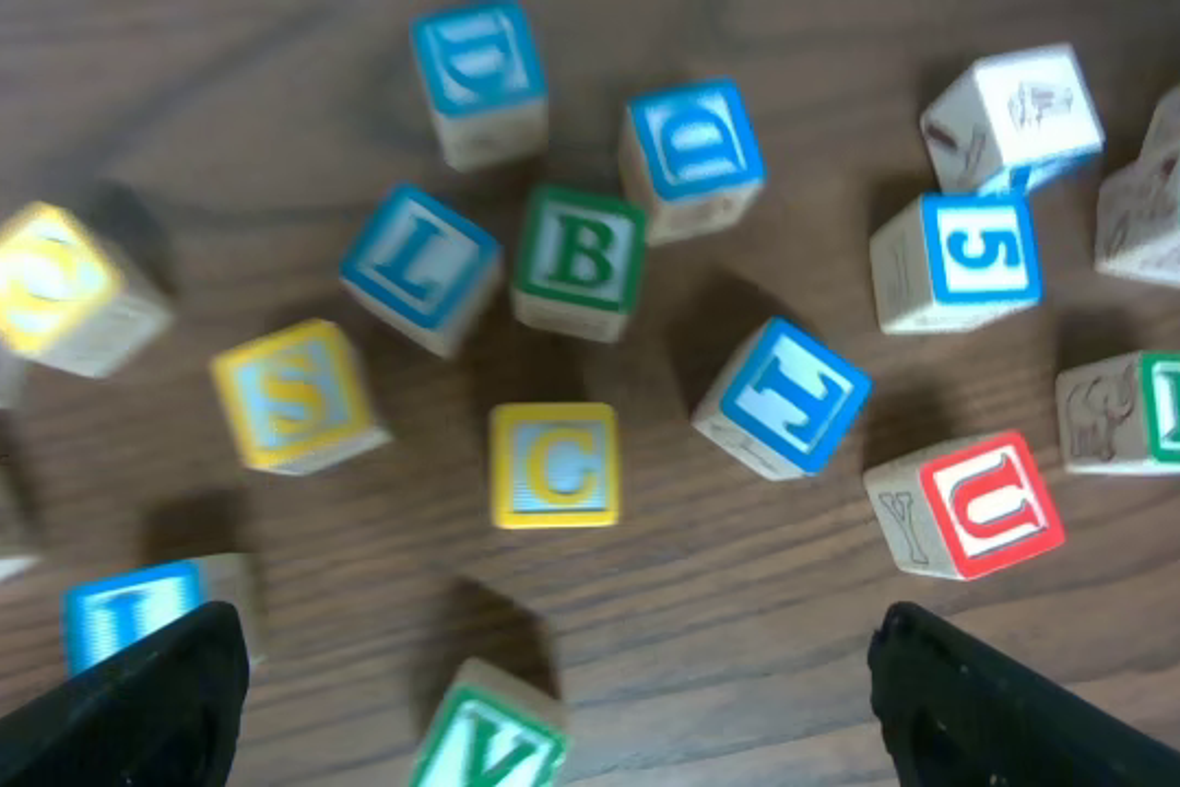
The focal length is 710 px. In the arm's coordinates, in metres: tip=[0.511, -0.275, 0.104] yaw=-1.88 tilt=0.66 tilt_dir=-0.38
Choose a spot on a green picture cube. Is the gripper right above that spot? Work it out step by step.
Green picture cube: pixel (580, 269)
Going straight down, the gripper lands at: (527, 592)
Error right in the picture ≈ 0.011 m
Error up in the picture ≈ 0.082 m
Picture right, in the arm's axes = (cos(yaw), sin(yaw)) = (cos(-1.88), sin(-1.88)) = (-0.304, -0.953)
Picture up, in the arm's axes = (-sin(yaw), cos(yaw)) = (0.953, -0.304)
Move = error right * picture right + error up * picture up = 0.011 * (-0.304, -0.953) + 0.082 * (0.953, -0.304) = (0.075, -0.035) m
New position = tip + move = (0.511, -0.275) + (0.075, -0.035) = (0.586, -0.310) m
Distance to move = sqrt(0.075^2 + (-0.035)^2) = 0.083 m
Lined up (within 0.02 m)? 0.083 >= 0.02, so no
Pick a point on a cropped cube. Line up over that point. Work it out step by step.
Cropped cube: pixel (1012, 130)
Going straight down, the gripper lands at: (527, 592)
Error right in the picture ≈ 0.129 m
Error up in the picture ≈ 0.125 m
Picture right, in the arm's axes = (cos(yaw), sin(yaw)) = (cos(-1.88), sin(-1.88)) = (-0.304, -0.953)
Picture up, in the arm's axes = (-sin(yaw), cos(yaw)) = (0.953, -0.304)
Move = error right * picture right + error up * picture up = 0.129 * (-0.304, -0.953) + 0.125 * (0.953, -0.304) = (0.080, -0.161) m
New position = tip + move = (0.511, -0.275) + (0.080, -0.161) = (0.591, -0.436) m
Distance to move = sqrt(0.080^2 + (-0.161)^2) = 0.180 m
Lined up before the move (within 0.02 m)? 0.180 >= 0.02, so no
